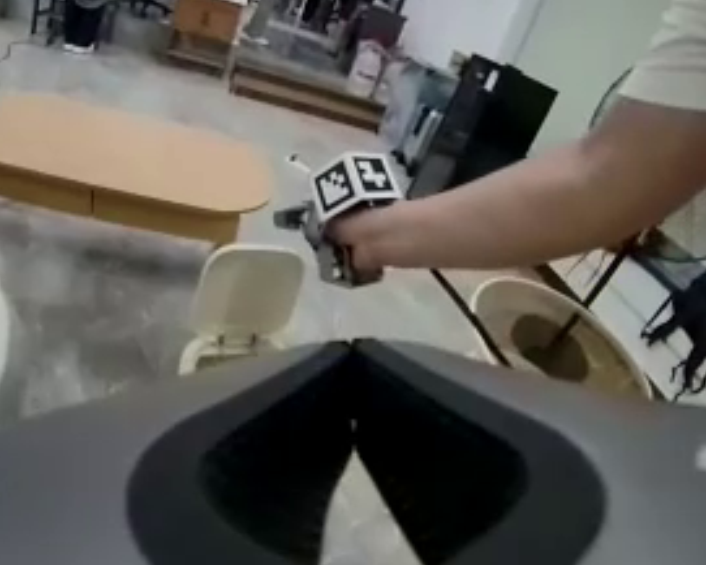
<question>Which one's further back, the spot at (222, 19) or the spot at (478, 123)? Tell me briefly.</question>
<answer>The spot at (222, 19) is further.</answer>
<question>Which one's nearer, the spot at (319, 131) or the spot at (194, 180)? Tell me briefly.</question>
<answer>Looks like the spot at (194, 180).</answer>
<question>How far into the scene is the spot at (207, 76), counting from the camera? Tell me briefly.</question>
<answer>Close to 3.03 m.</answer>
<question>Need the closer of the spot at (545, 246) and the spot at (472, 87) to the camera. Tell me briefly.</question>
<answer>The spot at (545, 246) is the nearer one.</answer>
